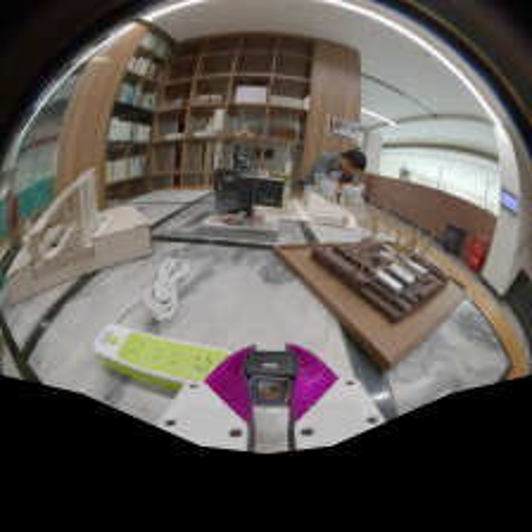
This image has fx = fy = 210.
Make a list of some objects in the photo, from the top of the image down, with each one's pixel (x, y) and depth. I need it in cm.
white box: [243, 93]; 205.1 cm
white box: [298, 103]; 278.2 cm
black computer monitor: [226, 181]; 80.2 cm
white box: [124, 238]; 42.9 cm
brown architectural model: [393, 283]; 39.9 cm
green power strip: [153, 359]; 20.3 cm

